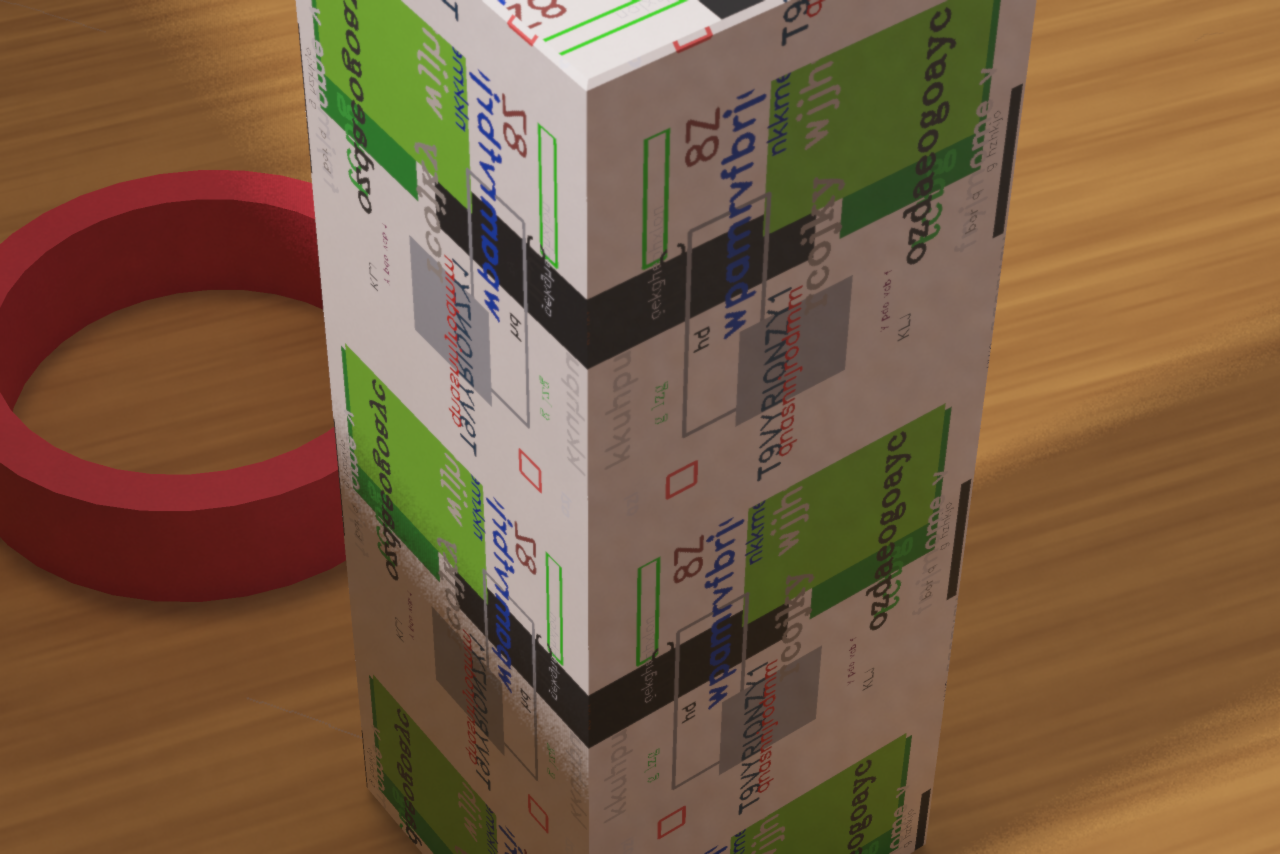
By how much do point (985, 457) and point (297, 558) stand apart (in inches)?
5.24

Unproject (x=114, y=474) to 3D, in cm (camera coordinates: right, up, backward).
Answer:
(-9.4, -0.8, -51.6)

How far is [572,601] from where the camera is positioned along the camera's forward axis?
38.8 cm

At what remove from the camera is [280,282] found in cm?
58.3

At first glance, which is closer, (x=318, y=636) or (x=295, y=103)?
(x=318, y=636)

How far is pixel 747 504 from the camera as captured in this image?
0.39 m

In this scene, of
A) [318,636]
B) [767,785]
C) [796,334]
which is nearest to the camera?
[796,334]

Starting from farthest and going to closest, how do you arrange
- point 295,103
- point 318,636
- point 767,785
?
point 295,103
point 318,636
point 767,785

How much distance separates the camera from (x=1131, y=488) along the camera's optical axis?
55.0cm

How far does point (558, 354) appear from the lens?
1.176 ft

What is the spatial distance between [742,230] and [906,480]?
7.2 cm

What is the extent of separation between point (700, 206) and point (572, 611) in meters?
0.07

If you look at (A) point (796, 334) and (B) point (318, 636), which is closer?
(A) point (796, 334)

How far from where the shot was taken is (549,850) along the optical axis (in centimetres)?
43.5

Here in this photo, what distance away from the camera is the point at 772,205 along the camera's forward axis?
357mm

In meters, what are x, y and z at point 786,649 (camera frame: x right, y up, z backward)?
(0.021, -0.032, -0.422)

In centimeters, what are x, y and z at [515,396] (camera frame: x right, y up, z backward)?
(-1.6, 0.4, -37.5)

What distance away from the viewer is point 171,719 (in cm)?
50.7

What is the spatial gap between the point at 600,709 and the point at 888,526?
0.05 metres

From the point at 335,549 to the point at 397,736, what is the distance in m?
0.07

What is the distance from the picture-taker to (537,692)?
1.352ft

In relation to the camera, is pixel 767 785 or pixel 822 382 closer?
pixel 822 382

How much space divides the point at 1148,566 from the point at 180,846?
184 millimetres
